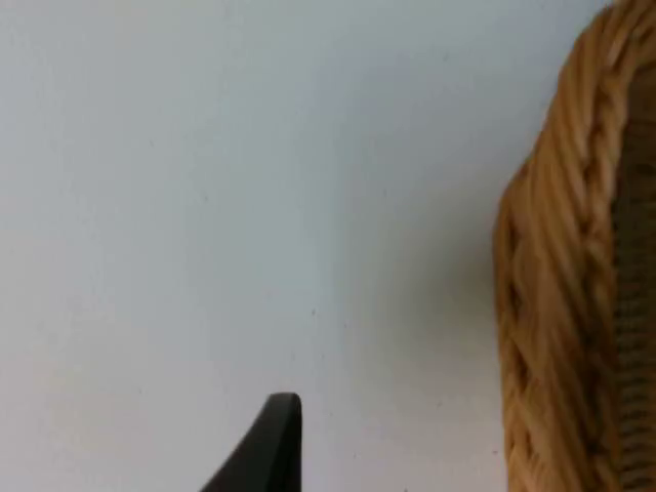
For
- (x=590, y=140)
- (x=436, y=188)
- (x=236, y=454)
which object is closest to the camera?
(x=236, y=454)

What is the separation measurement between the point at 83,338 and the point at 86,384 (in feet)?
0.04

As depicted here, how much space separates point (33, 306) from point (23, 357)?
0.041 feet

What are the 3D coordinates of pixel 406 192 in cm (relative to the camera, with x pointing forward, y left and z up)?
(17.8, -2.1, 1.8)

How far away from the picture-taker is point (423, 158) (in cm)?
17.8

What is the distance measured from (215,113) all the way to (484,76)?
0.251 feet

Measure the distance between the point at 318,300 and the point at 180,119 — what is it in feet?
0.20

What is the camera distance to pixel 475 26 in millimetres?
180

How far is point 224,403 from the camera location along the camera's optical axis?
0.17 m

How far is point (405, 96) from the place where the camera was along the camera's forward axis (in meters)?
0.18

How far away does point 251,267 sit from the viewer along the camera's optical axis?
173mm

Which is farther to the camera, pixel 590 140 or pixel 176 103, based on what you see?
pixel 176 103

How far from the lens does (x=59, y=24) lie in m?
0.16

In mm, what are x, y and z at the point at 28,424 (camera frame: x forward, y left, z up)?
(158, 75, -42)

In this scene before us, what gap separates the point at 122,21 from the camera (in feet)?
0.53

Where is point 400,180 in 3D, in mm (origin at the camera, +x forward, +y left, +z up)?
(178, -19, 22)

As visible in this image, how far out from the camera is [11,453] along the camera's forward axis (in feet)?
0.51

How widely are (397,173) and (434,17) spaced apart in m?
0.04

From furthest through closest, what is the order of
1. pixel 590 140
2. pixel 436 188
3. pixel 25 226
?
pixel 436 188
pixel 25 226
pixel 590 140

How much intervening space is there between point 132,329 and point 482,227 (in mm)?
101

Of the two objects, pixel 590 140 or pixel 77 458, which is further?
pixel 77 458

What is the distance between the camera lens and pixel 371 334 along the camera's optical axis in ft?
0.59

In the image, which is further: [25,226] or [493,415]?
[493,415]
